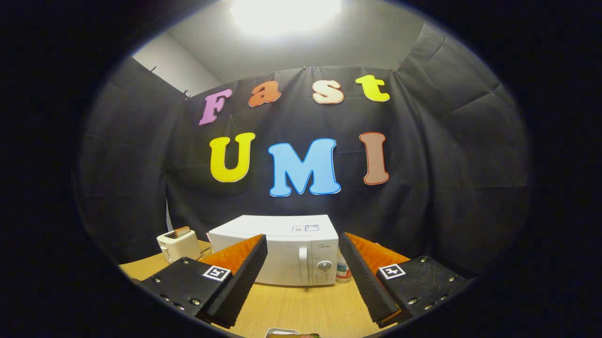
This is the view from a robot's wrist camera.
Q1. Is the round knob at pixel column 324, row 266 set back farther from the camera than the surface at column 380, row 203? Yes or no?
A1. No.

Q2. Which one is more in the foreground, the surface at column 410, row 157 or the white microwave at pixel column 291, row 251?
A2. white microwave at pixel column 291, row 251

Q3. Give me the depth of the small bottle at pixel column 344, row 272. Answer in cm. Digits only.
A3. 37.1

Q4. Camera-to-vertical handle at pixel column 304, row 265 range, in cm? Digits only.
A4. 34.3

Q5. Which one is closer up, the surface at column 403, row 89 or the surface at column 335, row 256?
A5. surface at column 335, row 256

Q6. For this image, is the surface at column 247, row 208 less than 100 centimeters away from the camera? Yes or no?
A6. Yes.

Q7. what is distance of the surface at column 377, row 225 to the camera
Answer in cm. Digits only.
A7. 67.5

